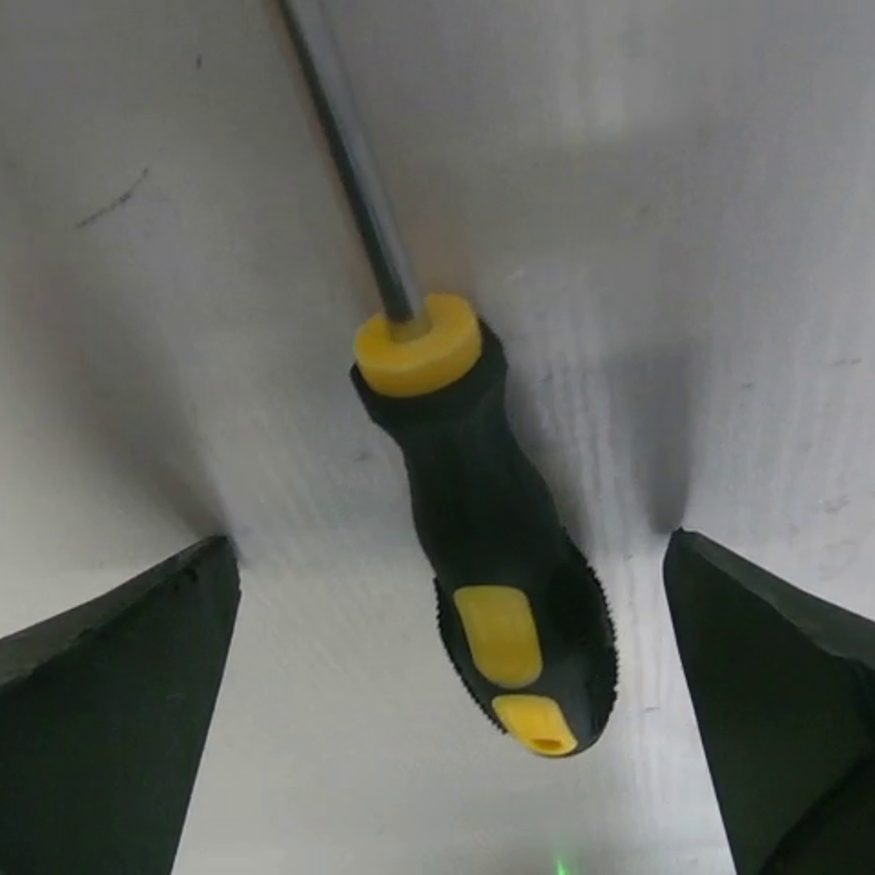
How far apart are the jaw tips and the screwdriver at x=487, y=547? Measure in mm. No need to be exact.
28
